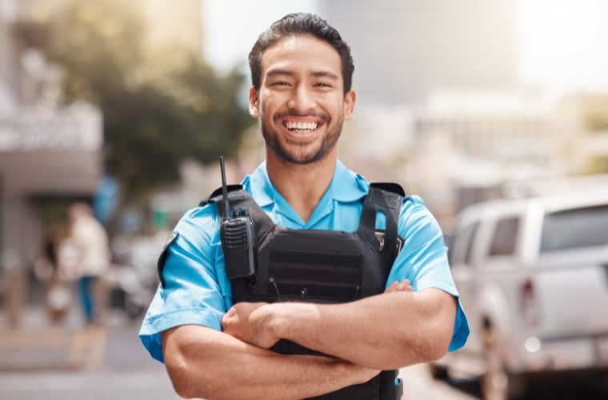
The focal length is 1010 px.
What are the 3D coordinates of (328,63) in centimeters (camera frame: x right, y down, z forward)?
(7, -37, 272)

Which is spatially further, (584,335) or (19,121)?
(19,121)

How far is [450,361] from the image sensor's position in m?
10.9

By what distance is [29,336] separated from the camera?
14461 millimetres

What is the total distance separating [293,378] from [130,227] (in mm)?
47124

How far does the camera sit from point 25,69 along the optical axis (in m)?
32.7

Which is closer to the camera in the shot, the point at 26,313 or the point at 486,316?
the point at 486,316

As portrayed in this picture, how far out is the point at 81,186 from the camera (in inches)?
1578

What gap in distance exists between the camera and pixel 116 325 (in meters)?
18.6

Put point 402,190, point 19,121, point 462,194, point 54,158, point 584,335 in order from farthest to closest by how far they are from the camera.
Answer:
point 462,194
point 54,158
point 19,121
point 584,335
point 402,190

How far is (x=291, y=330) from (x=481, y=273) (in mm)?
7474

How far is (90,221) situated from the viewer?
54.1ft

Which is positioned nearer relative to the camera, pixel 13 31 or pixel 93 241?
pixel 93 241

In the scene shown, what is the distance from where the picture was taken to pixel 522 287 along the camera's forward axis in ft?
27.4

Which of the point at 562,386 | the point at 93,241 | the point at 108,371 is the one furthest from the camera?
the point at 93,241

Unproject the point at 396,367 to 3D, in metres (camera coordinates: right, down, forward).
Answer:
(0.24, 0.43, 2.61)

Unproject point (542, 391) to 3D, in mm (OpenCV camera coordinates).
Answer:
(2218, 1786, 9406)

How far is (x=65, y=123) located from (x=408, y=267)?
20287 millimetres

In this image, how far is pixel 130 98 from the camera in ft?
109

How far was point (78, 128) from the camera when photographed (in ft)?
72.8

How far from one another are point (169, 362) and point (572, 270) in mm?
6078

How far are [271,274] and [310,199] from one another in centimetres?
27

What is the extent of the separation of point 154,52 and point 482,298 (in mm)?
29861
